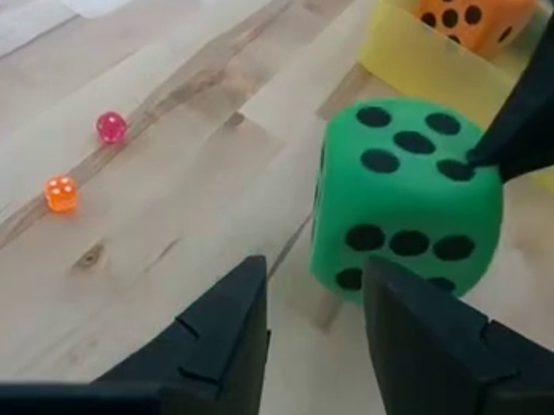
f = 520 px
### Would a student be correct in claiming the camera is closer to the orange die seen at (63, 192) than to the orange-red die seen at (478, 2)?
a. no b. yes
b.

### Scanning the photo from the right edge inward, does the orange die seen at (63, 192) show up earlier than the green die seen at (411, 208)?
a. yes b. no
b.

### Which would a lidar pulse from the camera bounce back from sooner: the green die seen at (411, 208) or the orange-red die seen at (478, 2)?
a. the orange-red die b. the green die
b.

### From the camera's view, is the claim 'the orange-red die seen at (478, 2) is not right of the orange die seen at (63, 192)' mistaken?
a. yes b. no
a.

